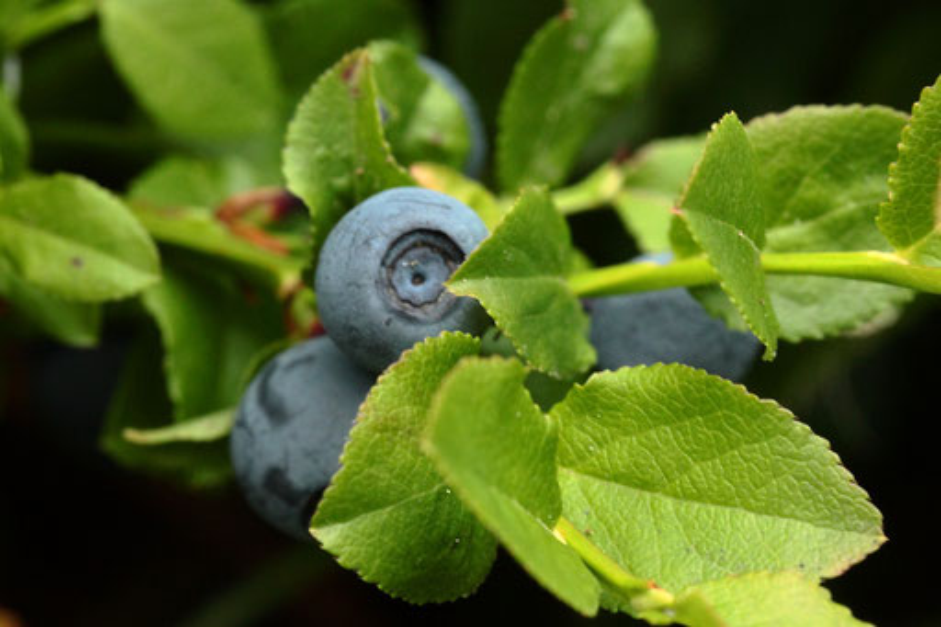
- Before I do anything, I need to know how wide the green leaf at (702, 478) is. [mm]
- around 9 mm
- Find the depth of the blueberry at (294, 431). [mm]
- around 77 mm
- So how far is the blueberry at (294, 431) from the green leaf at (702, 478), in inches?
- around 0.8 in
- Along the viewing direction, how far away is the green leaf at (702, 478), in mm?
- around 69 mm
